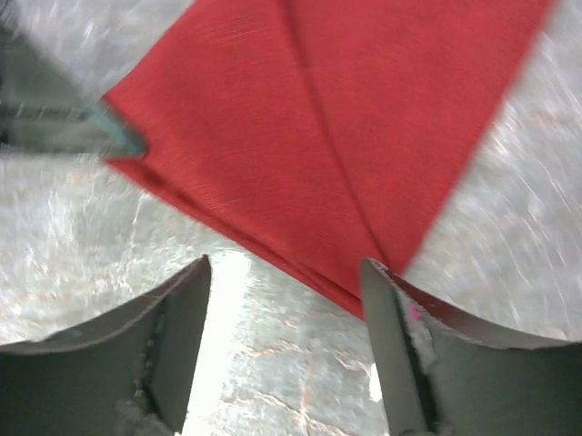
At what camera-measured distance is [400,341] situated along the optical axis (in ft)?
0.330

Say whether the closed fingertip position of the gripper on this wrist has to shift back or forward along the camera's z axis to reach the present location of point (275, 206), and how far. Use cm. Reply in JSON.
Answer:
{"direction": "forward", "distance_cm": 8.0}

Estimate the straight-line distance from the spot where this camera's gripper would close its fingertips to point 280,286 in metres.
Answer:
0.085

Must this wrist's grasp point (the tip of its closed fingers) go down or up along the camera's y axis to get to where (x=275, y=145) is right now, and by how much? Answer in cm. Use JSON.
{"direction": "up", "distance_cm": 7.0}

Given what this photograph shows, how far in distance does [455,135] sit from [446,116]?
1.4 centimetres

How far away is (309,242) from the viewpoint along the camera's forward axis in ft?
0.736

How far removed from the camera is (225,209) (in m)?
0.229

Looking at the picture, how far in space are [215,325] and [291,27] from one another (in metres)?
0.217

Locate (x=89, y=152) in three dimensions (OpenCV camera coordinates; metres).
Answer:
(-0.120, -0.040, 0.212)

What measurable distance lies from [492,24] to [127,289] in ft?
1.003

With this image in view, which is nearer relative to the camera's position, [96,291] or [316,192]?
[316,192]

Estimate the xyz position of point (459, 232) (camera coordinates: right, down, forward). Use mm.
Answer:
(105, 9, 217)

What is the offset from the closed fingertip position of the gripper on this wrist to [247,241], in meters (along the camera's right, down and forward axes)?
(-0.025, -0.006, 0.086)

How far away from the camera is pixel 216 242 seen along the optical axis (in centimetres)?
24.4

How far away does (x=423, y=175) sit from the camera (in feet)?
0.727

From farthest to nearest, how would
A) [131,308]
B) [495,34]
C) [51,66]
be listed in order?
[495,34] → [51,66] → [131,308]

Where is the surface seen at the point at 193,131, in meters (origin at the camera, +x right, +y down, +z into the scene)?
(-0.063, -0.058, 0.235)

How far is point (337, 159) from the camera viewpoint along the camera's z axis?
0.768 ft

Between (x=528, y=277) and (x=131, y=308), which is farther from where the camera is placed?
(x=528, y=277)

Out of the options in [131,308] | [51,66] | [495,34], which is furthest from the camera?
[495,34]

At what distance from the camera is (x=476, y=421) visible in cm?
6.5

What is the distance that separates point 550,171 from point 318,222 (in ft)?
0.474

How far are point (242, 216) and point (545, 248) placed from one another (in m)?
0.183

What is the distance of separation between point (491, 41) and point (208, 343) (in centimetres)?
27.1

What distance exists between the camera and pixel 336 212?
0.227m

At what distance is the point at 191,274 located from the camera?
125 mm
